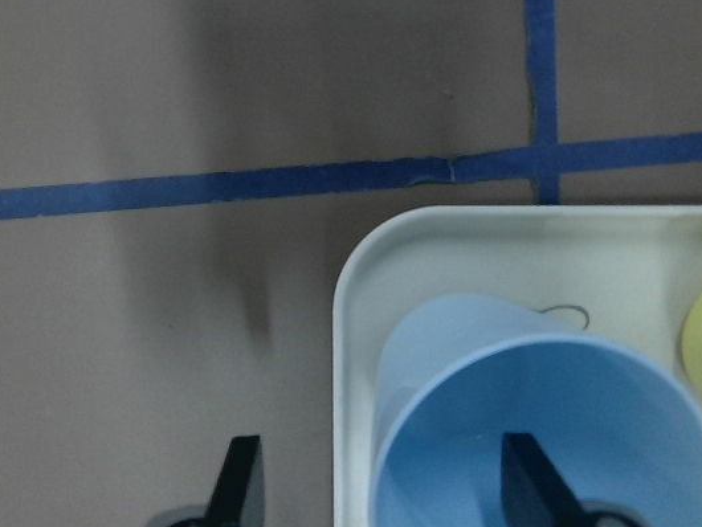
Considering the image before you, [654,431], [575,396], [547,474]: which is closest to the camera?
[547,474]

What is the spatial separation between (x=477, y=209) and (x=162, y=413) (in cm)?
12.8

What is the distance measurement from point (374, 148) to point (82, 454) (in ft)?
0.48

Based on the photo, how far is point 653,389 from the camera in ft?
0.55

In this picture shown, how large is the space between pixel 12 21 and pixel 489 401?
0.20 m

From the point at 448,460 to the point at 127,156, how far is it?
14.5 cm

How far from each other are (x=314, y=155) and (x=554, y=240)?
0.08 m

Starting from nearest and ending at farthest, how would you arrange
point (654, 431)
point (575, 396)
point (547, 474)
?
point (547, 474)
point (654, 431)
point (575, 396)

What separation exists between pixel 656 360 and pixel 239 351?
14.4 cm

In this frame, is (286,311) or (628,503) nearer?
(628,503)

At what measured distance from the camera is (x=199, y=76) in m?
0.20

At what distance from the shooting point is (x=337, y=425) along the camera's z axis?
0.21m

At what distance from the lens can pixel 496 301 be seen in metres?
0.20

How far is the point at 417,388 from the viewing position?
0.478ft

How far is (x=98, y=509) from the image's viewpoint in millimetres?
220

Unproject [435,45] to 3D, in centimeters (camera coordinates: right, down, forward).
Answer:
(2.7, -7.1, 19.8)

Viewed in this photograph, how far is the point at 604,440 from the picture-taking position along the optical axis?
181 millimetres

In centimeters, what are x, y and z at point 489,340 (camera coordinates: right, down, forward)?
(3.5, 1.9, 15.6)

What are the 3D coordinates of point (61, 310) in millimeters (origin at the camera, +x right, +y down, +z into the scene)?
(-98, 16, 206)

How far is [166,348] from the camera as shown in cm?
21.0

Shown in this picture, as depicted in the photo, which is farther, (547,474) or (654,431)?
(654,431)

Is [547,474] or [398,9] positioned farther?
[398,9]

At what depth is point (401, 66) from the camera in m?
0.20
